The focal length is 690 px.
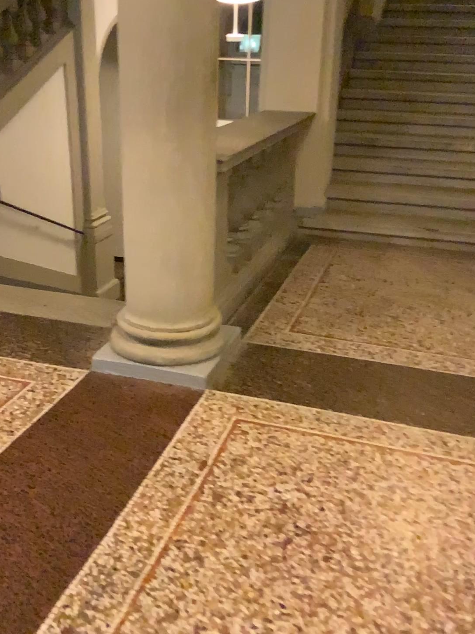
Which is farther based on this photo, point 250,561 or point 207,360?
point 207,360

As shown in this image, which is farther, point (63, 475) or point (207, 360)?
point (207, 360)

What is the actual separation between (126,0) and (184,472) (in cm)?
168

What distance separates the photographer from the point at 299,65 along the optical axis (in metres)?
4.71

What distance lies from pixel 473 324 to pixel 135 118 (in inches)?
80.5

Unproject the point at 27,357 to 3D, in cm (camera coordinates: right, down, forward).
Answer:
(-94, 18, 309)

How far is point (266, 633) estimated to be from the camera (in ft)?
5.71

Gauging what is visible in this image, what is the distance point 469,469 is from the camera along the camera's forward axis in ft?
7.93

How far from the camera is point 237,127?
364 centimetres

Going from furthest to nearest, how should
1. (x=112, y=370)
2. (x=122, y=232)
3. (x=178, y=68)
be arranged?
(x=112, y=370), (x=122, y=232), (x=178, y=68)

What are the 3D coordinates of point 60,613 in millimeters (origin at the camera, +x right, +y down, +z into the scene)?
(-448, 748, 1777)

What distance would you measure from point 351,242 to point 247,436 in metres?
2.66

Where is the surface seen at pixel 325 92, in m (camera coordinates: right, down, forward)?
(0.62, -1.58, 4.82)

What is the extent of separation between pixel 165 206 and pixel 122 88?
472 mm

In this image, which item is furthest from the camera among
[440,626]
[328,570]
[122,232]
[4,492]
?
[122,232]

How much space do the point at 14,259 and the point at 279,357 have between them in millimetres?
1609

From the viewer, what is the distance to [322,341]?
11.0 feet

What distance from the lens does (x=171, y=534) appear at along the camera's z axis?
206 centimetres

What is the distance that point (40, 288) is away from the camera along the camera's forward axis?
12.5ft

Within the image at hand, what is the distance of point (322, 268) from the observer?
14.4 feet

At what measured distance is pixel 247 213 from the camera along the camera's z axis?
3.93 metres

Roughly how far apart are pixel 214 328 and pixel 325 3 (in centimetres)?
280

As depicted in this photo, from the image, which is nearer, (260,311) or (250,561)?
(250,561)
